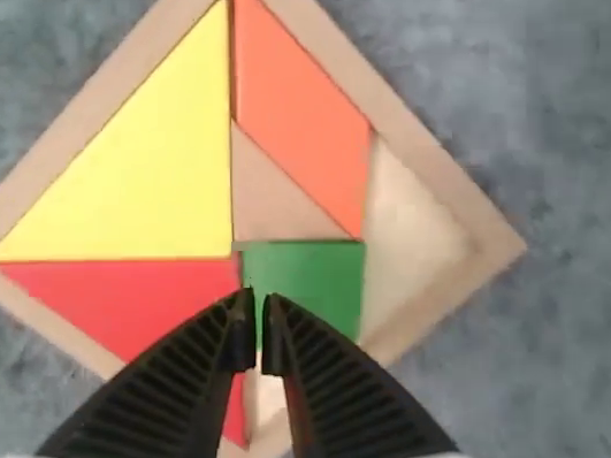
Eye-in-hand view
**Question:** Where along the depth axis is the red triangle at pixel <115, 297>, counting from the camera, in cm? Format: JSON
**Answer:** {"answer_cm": 15.5}

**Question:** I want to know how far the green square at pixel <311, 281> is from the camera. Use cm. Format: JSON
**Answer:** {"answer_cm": 16.4}

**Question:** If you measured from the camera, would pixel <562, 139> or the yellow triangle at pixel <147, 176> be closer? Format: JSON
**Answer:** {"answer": "yellow triangle at pixel <147, 176>"}

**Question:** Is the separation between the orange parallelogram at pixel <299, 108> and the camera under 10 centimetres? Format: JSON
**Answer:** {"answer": false}

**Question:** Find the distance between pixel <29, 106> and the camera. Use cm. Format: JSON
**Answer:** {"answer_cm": 14.7}

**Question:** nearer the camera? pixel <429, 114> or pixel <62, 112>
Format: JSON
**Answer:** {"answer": "pixel <62, 112>"}

